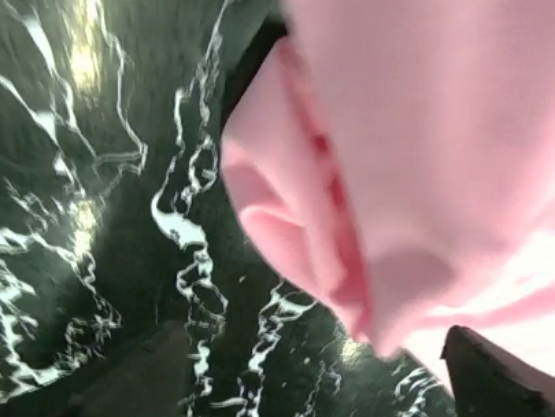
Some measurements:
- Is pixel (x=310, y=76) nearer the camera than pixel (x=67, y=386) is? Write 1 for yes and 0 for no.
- 0
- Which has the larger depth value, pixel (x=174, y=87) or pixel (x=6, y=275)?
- Given pixel (x=174, y=87) and pixel (x=6, y=275), the farther one from the lens is pixel (x=6, y=275).
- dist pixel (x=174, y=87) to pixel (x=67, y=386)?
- Measured in 3D, the distance from pixel (x=174, y=87) to pixel (x=67, y=386) is 0.130 m.
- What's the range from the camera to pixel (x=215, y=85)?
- Looking through the camera, pixel (x=215, y=85) is about 0.205 m away.
